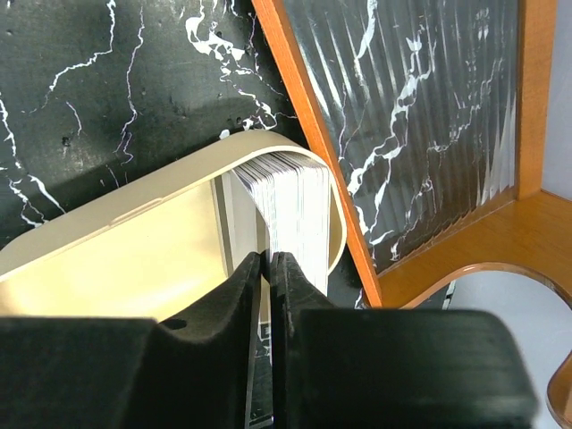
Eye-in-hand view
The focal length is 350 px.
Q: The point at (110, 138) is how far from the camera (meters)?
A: 0.176 m
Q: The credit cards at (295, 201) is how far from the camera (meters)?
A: 0.162 m
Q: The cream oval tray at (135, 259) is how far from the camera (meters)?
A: 0.208 m
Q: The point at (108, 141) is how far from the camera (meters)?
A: 0.176 m
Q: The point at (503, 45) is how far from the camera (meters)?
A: 0.244 m
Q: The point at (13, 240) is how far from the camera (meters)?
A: 0.171 m
